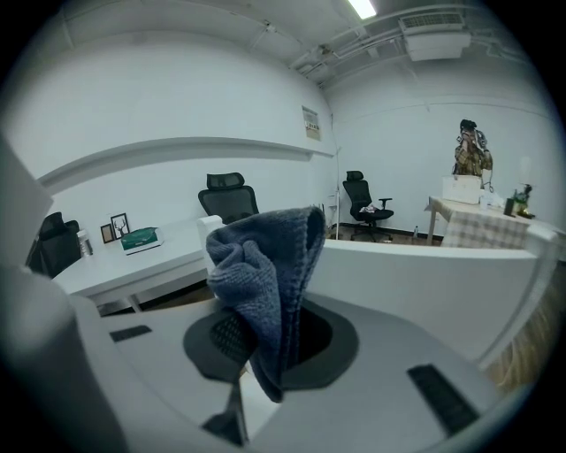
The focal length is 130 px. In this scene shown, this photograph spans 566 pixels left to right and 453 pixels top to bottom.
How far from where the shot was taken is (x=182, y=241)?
44.7 cm

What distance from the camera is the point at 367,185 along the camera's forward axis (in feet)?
6.562

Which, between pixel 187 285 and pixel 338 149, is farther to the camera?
pixel 338 149

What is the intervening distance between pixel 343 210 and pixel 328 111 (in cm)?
200.9

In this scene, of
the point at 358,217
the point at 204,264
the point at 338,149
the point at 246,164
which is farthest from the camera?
the point at 338,149

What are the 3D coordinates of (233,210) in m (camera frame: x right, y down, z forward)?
(-0.371, -0.141, 1.114)

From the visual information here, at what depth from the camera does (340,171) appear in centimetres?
233.3

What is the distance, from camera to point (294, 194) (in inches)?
75.78

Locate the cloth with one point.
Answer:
[264, 265]

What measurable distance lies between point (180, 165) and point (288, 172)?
52.37 inches

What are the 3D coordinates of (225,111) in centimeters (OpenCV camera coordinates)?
(-50.2, -112.4, 102.8)

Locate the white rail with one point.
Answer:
(424, 274)

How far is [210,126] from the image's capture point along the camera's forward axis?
979 mm

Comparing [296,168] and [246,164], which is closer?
[246,164]

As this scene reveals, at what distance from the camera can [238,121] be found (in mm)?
1125

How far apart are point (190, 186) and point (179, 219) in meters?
0.325

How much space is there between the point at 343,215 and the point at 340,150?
4.115 feet

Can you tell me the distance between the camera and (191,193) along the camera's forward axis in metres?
1.105

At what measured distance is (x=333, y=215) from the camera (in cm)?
250.9
